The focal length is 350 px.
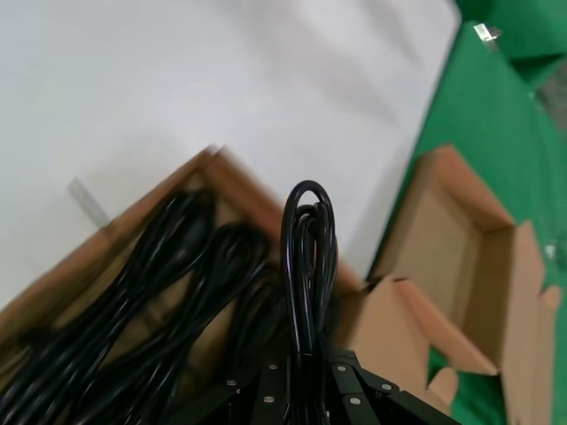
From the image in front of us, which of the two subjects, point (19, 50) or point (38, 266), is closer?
point (38, 266)

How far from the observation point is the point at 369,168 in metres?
0.451

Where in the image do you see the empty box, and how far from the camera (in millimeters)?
(461,257), 516 millimeters

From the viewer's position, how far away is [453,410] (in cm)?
41.5

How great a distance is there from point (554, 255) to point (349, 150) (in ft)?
1.813

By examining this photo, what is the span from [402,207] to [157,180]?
0.307 m

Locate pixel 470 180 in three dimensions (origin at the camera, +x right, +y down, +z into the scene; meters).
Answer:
(0.274, -0.051, 0.510)

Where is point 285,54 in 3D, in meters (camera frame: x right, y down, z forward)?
(0.000, -0.196, 0.423)

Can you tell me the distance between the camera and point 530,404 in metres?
0.496

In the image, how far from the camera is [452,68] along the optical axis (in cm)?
68.0

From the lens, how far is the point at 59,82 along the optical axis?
0.268 metres

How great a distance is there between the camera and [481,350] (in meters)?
0.431

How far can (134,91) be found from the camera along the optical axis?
30.1 cm

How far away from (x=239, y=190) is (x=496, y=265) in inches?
16.55

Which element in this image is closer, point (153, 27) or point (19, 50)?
point (19, 50)

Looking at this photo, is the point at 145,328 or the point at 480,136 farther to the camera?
the point at 480,136

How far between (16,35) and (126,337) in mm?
241

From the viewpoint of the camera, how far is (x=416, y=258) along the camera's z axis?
45.7 centimetres
